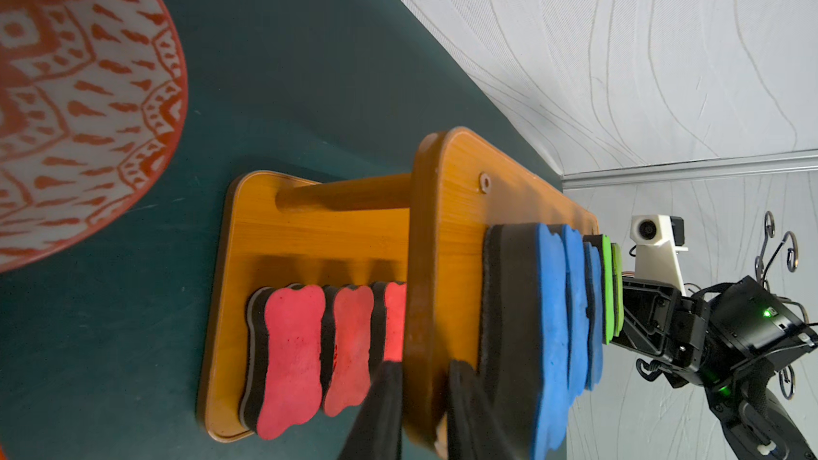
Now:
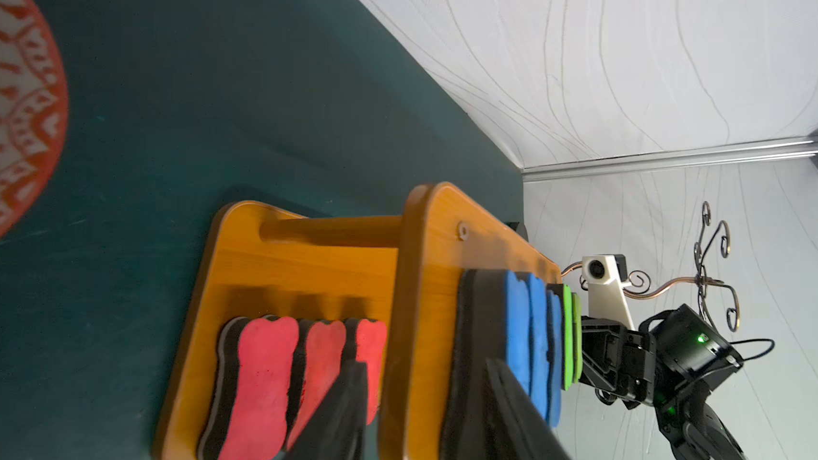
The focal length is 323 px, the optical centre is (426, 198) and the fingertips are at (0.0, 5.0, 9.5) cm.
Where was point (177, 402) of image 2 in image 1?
[213, 371]
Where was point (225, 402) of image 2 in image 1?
[259, 369]
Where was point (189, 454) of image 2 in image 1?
[231, 417]
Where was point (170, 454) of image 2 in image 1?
[213, 419]
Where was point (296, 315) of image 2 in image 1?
[322, 282]
